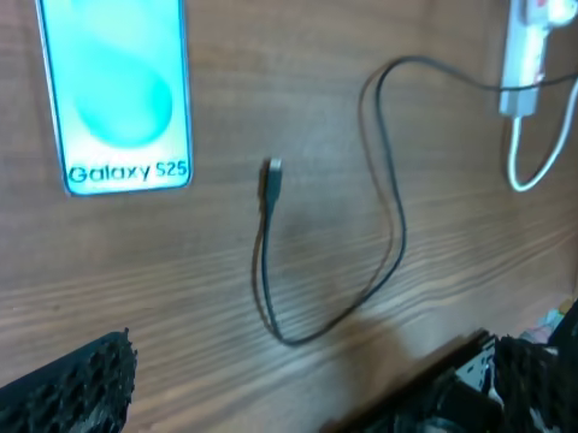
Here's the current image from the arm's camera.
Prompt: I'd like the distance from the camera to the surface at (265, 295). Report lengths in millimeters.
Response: 316

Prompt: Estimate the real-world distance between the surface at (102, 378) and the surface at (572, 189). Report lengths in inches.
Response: 31.9

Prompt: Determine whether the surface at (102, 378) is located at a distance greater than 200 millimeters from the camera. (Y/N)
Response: N.

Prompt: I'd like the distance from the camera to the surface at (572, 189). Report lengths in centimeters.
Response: 66.7

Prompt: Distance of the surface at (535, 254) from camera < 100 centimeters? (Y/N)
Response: Y.

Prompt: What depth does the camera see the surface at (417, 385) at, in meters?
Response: 0.473

